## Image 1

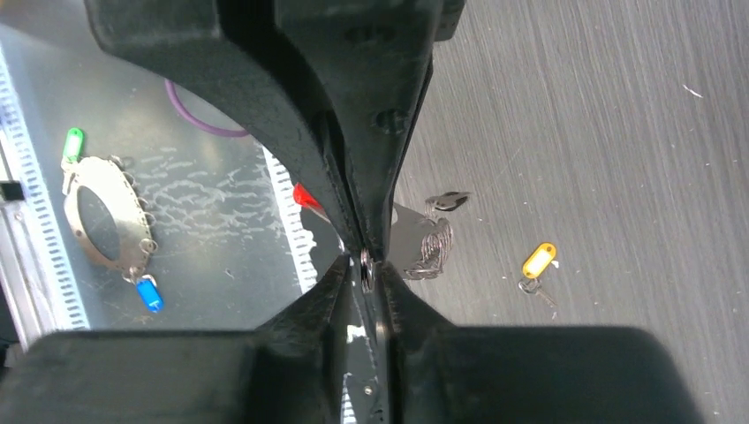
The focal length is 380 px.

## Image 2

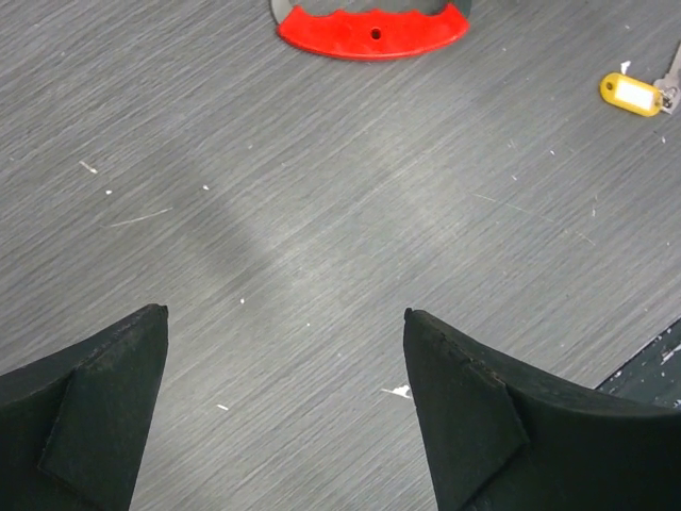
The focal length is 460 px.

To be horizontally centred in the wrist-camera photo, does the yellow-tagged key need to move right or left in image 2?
left
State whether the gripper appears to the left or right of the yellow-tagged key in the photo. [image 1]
left
